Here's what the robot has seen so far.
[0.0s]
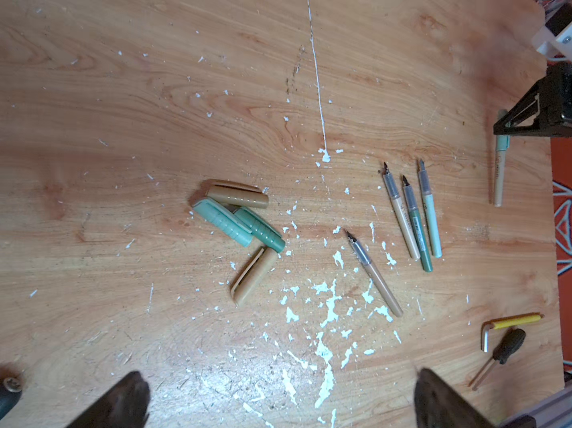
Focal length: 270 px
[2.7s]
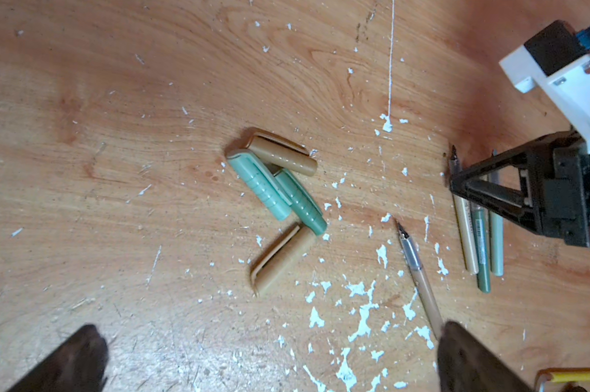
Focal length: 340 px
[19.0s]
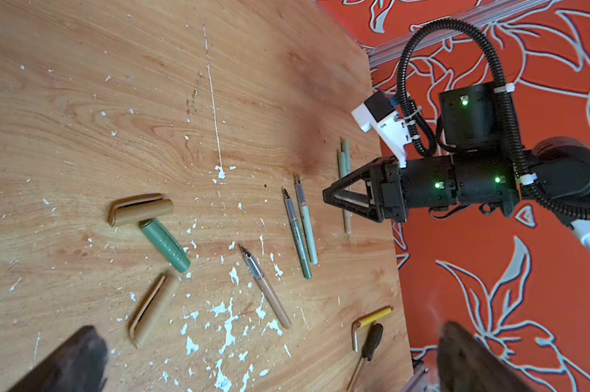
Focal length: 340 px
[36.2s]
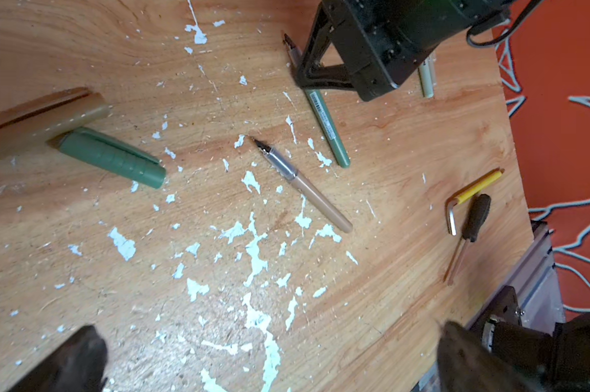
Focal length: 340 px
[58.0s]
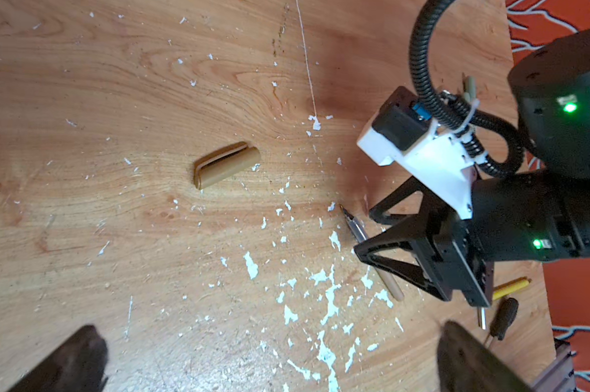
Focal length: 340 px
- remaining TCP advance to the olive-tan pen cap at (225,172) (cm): 16.3
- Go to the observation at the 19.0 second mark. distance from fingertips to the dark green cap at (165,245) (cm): 22.8
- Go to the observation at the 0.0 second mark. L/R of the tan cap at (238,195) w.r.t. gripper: left
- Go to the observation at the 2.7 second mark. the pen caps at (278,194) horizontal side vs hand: right
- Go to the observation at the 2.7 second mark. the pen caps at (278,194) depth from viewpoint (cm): 23.7
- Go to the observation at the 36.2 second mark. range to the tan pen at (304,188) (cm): 27.6
